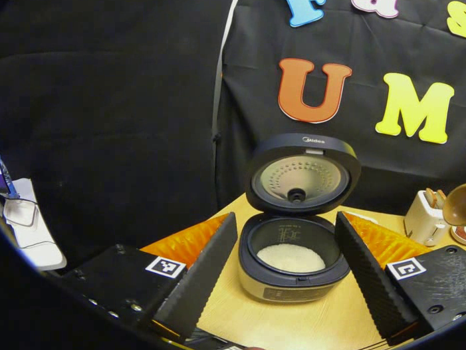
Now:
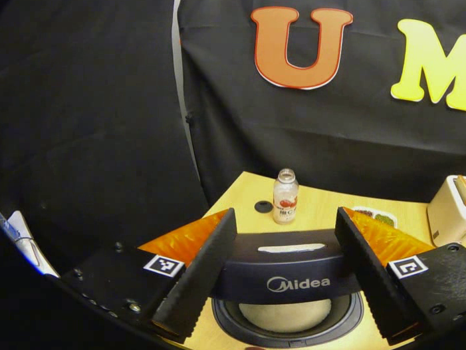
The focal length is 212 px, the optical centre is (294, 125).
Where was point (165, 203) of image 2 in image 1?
[180, 204]
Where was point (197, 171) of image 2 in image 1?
[214, 182]
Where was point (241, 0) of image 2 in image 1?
[273, 49]
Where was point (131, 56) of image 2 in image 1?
[183, 78]
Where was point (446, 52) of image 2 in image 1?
[419, 98]
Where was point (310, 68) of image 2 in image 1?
[318, 107]
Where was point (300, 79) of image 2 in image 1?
[310, 115]
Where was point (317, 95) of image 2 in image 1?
[321, 127]
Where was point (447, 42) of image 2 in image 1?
[420, 90]
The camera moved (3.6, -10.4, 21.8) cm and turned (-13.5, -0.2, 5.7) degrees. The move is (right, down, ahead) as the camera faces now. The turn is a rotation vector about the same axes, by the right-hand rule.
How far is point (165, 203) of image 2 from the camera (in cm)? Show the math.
Match in image 1: (180, 204)
Lens distortion: too large to triangulate
Depth ≈ 73.9 cm
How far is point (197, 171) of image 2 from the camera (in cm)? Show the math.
Match in image 1: (214, 182)
Lens distortion: too large to triangulate
Depth ≈ 87.8 cm
